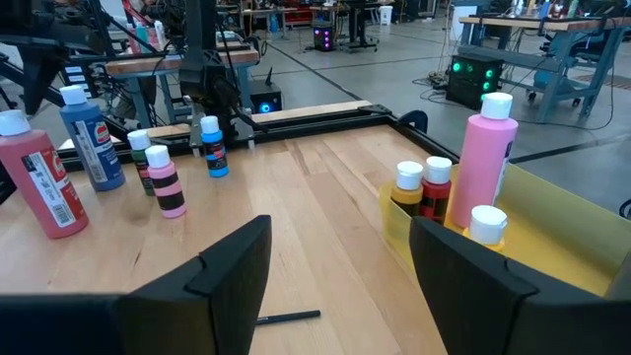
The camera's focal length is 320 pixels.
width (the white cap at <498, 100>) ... 2.6 cm
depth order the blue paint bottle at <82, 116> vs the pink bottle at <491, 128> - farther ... the blue paint bottle
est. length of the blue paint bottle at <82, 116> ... 16.4 cm
